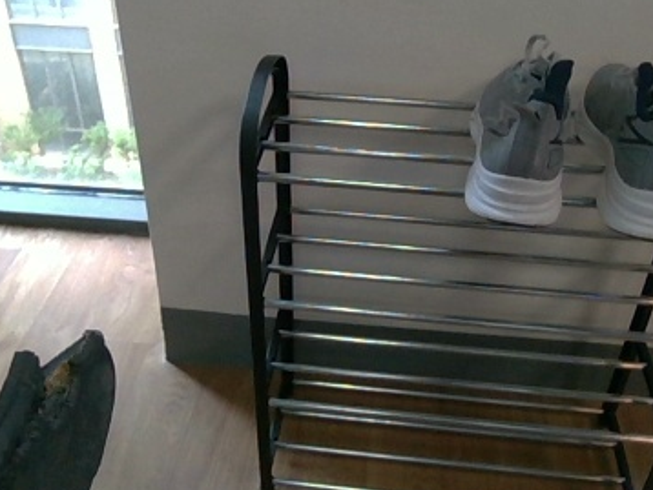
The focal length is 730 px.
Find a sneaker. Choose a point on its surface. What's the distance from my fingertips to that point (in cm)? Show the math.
Where the fingertips would meet: at (400, 358), depth ≈ 10.2 cm
Sneaker: at (522, 112), depth ≈ 61.9 cm
Forward = object depth − fingertip depth = 61.9 − 10.2 = 51.7 cm
Right of the fingertips ≈ 14.9 cm
Down from the fingertips ≈ -10.1 cm
Distance = √(forward² + right² + down²) = √(51.7² + 14.9² + (-10.1)²) = 54.7 cm
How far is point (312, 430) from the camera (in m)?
0.990
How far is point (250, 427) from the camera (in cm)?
99.6
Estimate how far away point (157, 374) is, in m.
1.081
